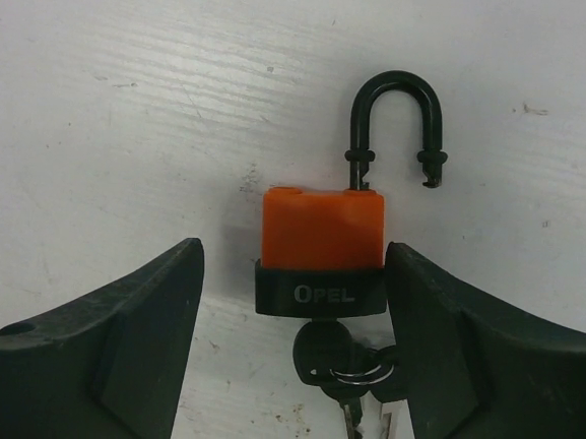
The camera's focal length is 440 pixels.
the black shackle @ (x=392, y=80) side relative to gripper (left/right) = right
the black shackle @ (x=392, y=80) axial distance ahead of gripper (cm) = 4.5
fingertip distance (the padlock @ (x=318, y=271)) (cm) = 1.2
